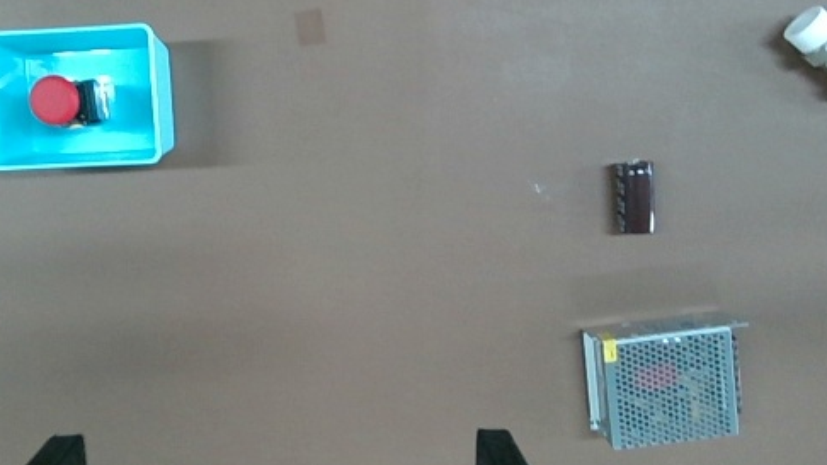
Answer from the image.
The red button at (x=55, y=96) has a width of 1.5 inches.
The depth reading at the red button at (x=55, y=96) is 20.0 inches.
